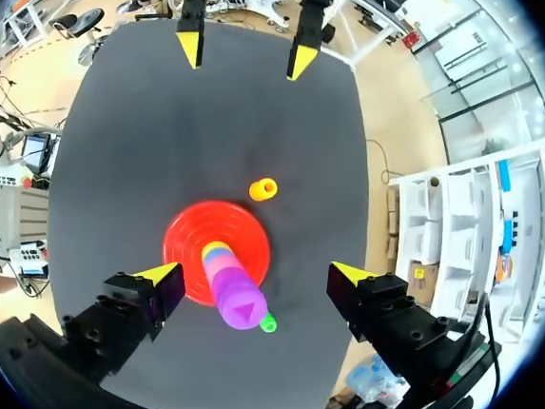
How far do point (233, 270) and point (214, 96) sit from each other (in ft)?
1.015

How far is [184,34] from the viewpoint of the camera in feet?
0.360

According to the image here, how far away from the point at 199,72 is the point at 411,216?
1584mm

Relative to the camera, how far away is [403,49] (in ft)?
7.006

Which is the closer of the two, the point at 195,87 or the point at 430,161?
the point at 195,87

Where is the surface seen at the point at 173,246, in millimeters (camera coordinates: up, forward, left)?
(-64, 267, 145)

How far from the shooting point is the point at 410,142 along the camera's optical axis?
5.598 feet

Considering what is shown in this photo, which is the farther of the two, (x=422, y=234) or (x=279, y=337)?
(x=422, y=234)

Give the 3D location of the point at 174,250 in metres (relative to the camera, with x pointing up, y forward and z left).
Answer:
(-0.070, 0.267, 0.143)

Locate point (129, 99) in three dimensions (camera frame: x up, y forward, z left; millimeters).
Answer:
(193, 265, 263)

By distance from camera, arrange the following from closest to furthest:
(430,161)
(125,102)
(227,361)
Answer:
(125,102), (227,361), (430,161)

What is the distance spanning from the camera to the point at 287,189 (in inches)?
14.19

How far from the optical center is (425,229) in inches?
43.67

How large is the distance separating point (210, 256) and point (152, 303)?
0.158 meters

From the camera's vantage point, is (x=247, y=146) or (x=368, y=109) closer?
(x=247, y=146)

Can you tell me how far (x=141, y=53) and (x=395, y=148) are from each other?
6.417ft

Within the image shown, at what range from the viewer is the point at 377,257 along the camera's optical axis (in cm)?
139.5

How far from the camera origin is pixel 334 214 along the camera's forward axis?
1.288 feet

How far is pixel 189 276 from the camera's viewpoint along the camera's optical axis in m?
0.271

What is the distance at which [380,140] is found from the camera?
1517mm

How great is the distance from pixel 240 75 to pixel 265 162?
0.628ft

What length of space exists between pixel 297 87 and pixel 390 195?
1.420m

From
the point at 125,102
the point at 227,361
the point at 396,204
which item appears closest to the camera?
the point at 125,102
